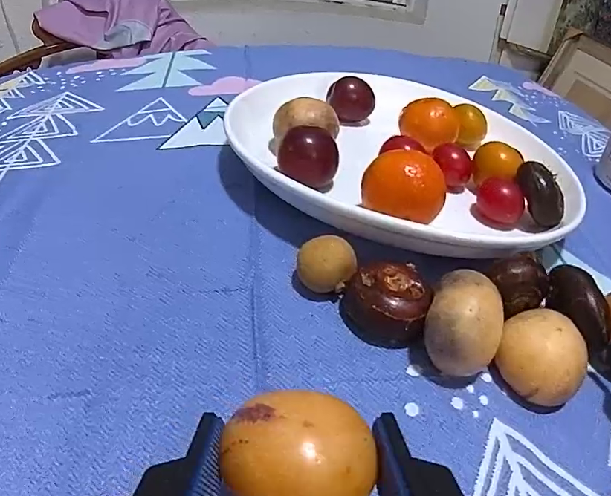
distance from camera to the point at 383,353 - 19 cm
sensor-to-point at 188,311 distance - 20 cm
nearer to lens (the point at 168,126 / the point at 539,229) - the point at 539,229
the point at 605,186 camera distance - 39 cm
the point at 458,185 distance to camera - 29 cm
the point at 238,396 depth - 17 cm
the point at 238,396 to the point at 188,311 dist - 5 cm
